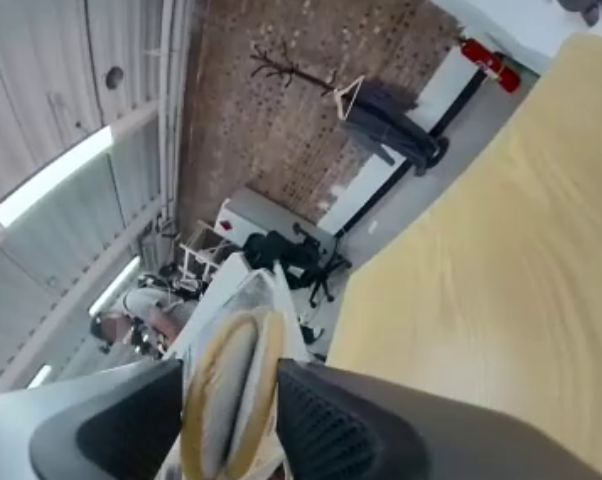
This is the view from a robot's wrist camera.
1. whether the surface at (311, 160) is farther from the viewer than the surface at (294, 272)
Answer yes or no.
Yes.
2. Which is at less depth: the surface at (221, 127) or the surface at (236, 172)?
The surface at (221, 127).
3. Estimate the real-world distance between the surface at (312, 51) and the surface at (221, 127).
About 1.38 m.
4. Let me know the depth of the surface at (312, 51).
About 2.02 m.
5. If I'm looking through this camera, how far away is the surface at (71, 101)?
About 1.44 m.
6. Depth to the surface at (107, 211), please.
About 2.78 m.
